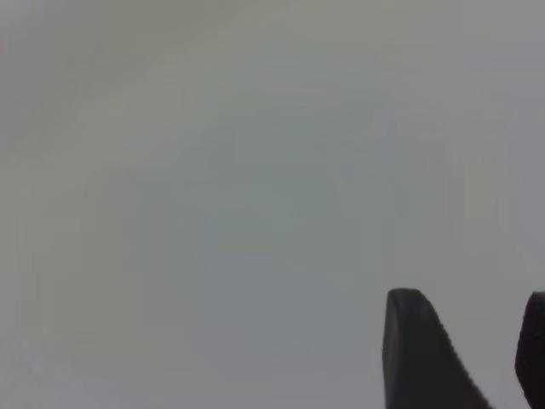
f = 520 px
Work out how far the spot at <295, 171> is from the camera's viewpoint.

Approximately 36.2cm

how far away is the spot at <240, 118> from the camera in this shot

Approximately 37.4cm

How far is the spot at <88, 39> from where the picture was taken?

Approximately 39.4cm

